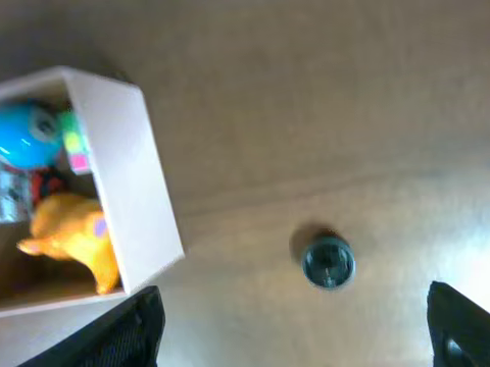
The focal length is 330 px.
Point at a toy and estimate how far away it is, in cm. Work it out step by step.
Pixel: (19, 132)
Edges: (15, 104), (25, 168)
Size in the image = sqrt((25 - 15)**2 + (168 - 104)**2) = 65 px
Physical size ~ 5.7 cm
Distance from the camera = focal length * physical size / size in the image = 330 * 5.7 / 65 = 28.9 cm
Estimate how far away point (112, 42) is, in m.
0.355
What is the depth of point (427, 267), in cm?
33.5
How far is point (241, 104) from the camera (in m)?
0.342
